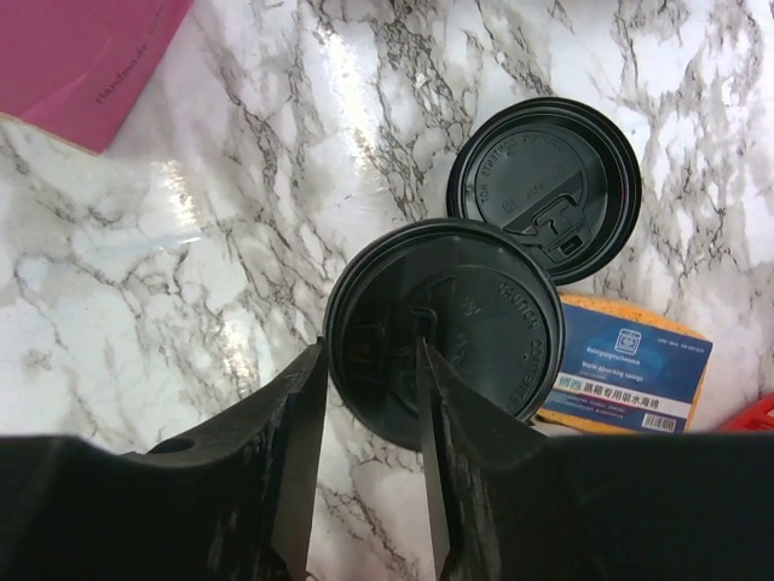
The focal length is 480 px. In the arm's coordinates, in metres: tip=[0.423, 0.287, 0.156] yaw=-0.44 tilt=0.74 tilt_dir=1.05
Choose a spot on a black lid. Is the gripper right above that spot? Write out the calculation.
Black lid: at (549, 172)
Spot straight below the gripper: (369, 342)
Error right in the image ≈ 0.096 m
Error up in the image ≈ 0.068 m
Image right, in the arm's axes = (cos(yaw), sin(yaw)) = (cos(-0.44), sin(-0.44)) = (0.905, -0.426)
Image up, in the arm's axes = (-sin(yaw), cos(yaw)) = (0.426, 0.905)
Move = error right * image right + error up * image up = 0.096 * (0.905, -0.426) + 0.068 * (0.426, 0.905) = (0.116, 0.021) m
New position = tip + move = (0.423, 0.287) + (0.116, 0.021) = (0.539, 0.308) m
Distance to move = sqrt(0.116^2 + 0.021^2) = 0.118 m
Lined up (within 0.02 m)? 0.118 >= 0.02, so no
